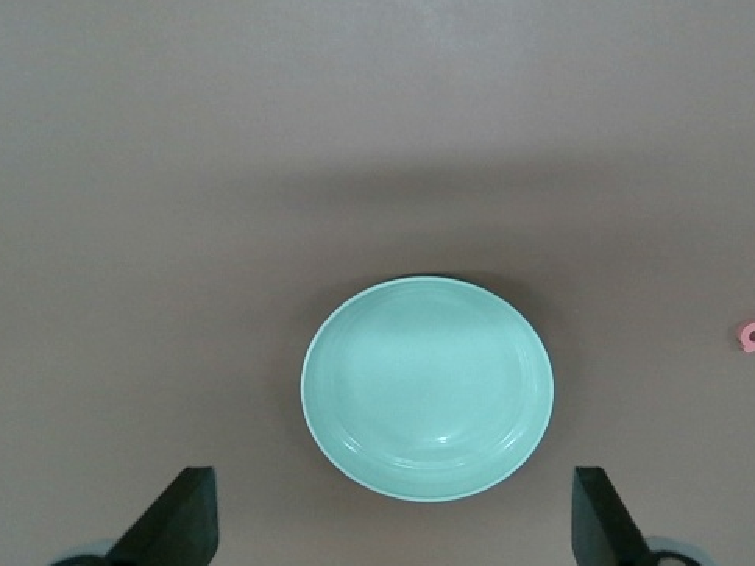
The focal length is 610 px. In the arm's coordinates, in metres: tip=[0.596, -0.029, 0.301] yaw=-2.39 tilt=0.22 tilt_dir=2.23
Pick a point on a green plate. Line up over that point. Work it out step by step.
Green plate: at (426, 378)
Spot straight below the gripper: (427, 208)
Offset right in the image ≈ -0.004 m
Offset up in the image ≈ -0.140 m
Image right, in the arm's axes = (cos(yaw), sin(yaw)) = (cos(-2.39), sin(-2.39)) = (-0.731, -0.683)
Image up, in the arm's axes = (-sin(yaw), cos(yaw)) = (0.683, -0.731)
Move = offset right × image right + offset up × image up = -0.004 × (-0.731, -0.683) + (-0.140) × (0.683, -0.731) = (-0.093, 0.105) m
New position = tip + move = (0.596, -0.029) + (-0.093, 0.105) = (0.503, 0.076) m
Distance to move = √((-0.093)² + 0.105²) = 0.140 m
Already lined up (within 0.02 m)? 0.140 ≥ 0.02, so no
